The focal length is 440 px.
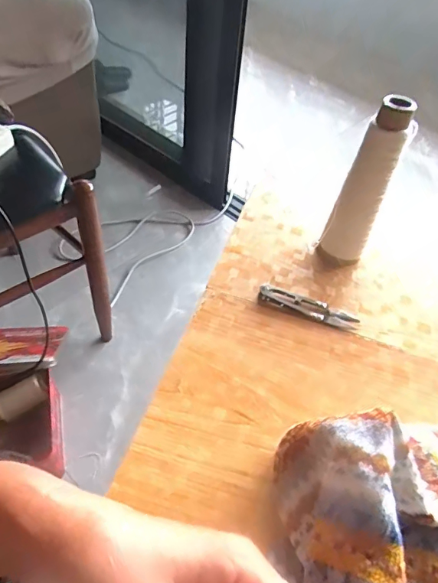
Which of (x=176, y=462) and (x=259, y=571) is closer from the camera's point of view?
(x=259, y=571)

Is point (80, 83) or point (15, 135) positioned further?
point (80, 83)

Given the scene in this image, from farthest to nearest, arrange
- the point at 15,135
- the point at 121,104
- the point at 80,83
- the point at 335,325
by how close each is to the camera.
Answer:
the point at 121,104, the point at 80,83, the point at 15,135, the point at 335,325

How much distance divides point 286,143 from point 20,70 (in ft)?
3.66

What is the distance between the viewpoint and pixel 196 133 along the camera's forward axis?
1.26 metres

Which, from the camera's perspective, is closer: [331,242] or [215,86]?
[331,242]

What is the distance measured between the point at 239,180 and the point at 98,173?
2.304 ft

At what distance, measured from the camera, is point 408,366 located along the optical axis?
41.6 centimetres

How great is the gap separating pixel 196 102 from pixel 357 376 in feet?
3.39

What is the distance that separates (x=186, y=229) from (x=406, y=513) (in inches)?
41.53

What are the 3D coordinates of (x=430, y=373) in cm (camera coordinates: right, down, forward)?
(19.8, 7.7, 41.1)

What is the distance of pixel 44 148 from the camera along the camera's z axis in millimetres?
754

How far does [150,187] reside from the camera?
139.4 centimetres

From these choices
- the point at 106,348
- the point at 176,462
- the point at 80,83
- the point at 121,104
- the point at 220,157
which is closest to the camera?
the point at 176,462

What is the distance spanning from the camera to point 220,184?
1.30m

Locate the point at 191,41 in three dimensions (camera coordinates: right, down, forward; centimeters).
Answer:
(-7.0, -62.9, 111.4)

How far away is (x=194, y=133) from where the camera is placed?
4.182 feet

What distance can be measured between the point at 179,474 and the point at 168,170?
1.40 meters

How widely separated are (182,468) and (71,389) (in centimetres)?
63.8

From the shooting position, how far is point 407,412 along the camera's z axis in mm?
385

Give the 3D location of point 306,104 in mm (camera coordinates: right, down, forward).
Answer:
(350, -746, 1762)

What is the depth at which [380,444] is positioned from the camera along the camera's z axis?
255 millimetres

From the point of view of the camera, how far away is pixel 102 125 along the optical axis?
56.54 inches
